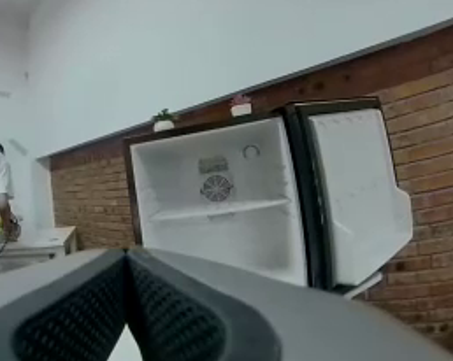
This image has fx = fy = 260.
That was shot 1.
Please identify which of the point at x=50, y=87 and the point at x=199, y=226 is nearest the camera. The point at x=199, y=226
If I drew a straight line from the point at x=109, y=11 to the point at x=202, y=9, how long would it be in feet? 2.6 ft
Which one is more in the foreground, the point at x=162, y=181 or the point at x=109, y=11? The point at x=162, y=181
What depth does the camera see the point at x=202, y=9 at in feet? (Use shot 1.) 3.9 ft
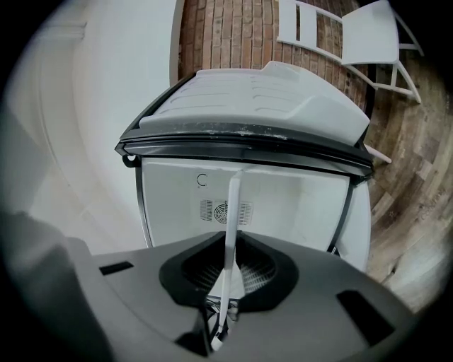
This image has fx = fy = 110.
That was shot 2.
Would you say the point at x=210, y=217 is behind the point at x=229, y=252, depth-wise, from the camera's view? Yes
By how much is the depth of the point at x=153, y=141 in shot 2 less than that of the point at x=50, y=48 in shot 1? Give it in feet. 5.6 ft
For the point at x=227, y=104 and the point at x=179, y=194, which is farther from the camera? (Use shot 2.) The point at x=179, y=194
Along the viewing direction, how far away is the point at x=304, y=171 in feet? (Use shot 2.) 0.5 ft
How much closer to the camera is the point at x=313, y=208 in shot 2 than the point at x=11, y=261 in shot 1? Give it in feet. 3.7 ft
